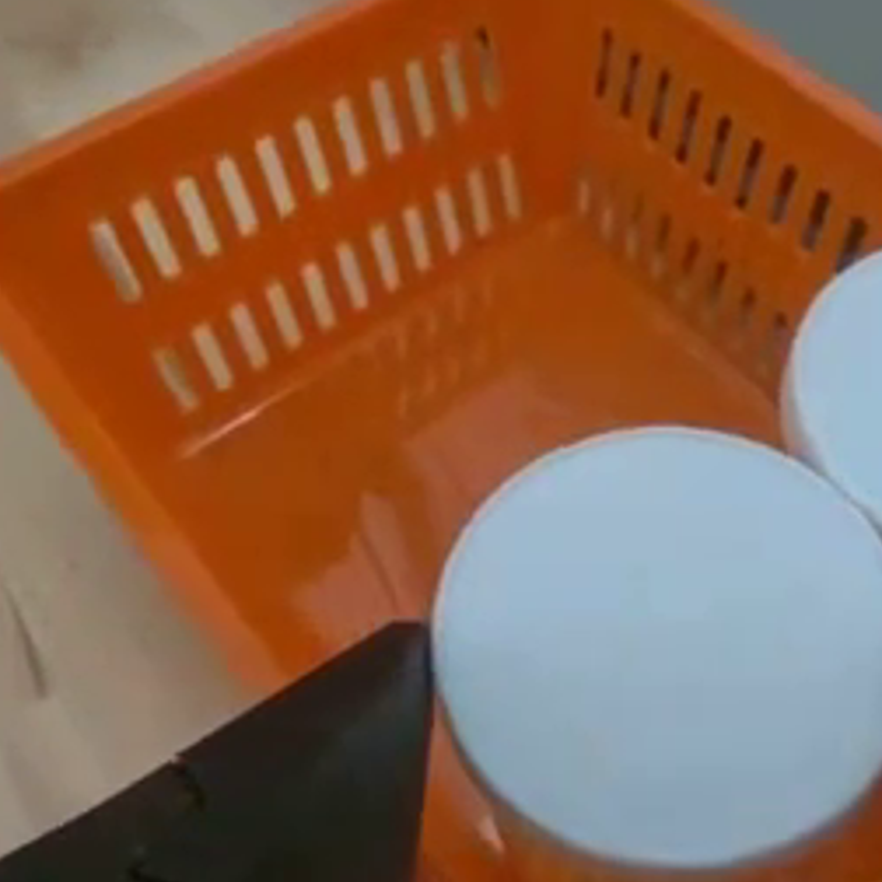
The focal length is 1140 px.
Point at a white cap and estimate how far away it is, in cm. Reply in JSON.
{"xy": [670, 617], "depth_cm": 10.5}
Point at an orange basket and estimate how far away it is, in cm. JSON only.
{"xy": [449, 239], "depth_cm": 20.9}
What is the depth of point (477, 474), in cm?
19.3
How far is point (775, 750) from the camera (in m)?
0.099
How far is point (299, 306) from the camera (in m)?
0.194
